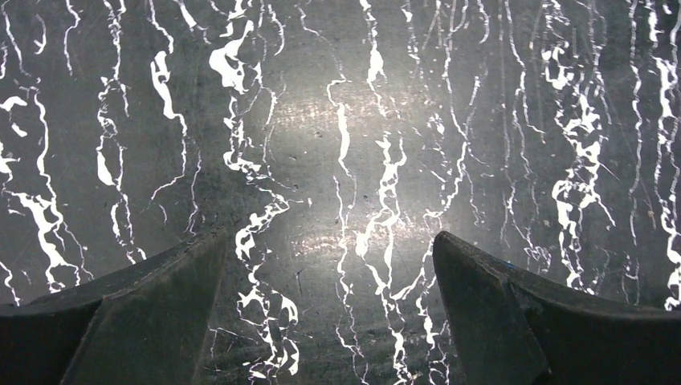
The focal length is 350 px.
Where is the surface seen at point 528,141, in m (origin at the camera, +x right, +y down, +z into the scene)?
(0.194, -0.054, 0.343)

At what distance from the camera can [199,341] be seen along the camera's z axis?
123 millimetres

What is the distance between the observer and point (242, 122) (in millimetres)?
291

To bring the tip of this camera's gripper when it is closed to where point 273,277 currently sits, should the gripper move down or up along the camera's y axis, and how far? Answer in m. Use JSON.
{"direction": "down", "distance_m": 0.055}

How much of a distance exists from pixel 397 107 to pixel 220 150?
160 millimetres

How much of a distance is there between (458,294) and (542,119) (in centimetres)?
29.8

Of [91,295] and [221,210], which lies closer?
[91,295]

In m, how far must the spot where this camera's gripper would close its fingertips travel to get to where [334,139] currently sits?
0.172

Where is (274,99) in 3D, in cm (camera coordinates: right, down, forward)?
(-5.1, -8.1, 29.4)

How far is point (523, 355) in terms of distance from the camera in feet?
0.261

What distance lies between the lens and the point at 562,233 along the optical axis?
0.364 metres

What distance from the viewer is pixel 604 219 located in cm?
37.2

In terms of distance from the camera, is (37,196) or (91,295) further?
(37,196)

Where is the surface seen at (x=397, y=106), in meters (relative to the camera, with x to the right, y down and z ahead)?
(0.057, -0.081, 0.314)

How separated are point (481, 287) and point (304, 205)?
220 millimetres

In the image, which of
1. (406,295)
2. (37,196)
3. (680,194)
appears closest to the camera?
(37,196)

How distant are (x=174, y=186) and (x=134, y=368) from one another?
8.97 inches

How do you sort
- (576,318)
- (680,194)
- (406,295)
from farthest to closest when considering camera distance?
(680,194), (406,295), (576,318)

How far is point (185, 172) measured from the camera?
0.288 m

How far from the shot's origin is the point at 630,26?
34.8 cm

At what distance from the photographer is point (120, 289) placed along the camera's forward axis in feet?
0.267

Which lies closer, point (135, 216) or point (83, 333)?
point (83, 333)

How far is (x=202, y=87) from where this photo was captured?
28.2 cm

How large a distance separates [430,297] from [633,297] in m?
0.251

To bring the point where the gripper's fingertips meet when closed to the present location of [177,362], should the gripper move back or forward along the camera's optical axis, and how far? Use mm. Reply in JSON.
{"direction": "back", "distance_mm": 44}

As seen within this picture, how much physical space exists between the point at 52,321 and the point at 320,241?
0.261 m

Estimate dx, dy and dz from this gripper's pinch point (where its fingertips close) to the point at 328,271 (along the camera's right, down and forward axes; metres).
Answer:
(-0.003, 0.052, 0.172)
